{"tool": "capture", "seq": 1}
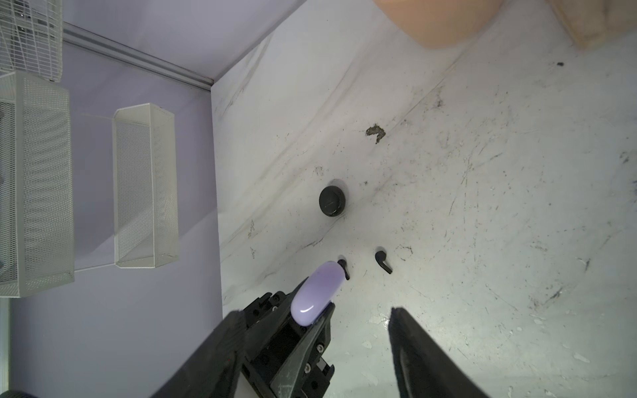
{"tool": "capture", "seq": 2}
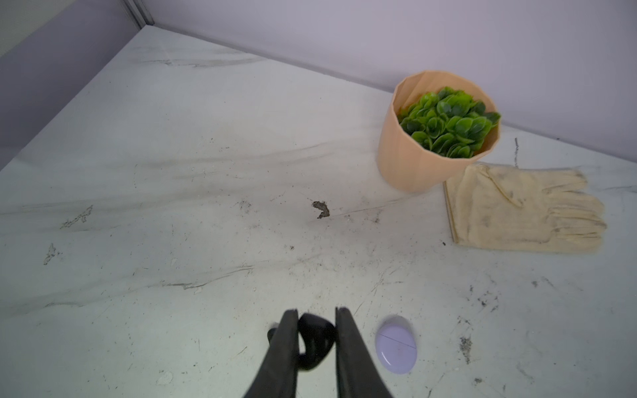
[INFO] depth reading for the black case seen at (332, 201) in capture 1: 37 centimeters.
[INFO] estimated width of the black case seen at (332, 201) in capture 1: 5 centimeters.
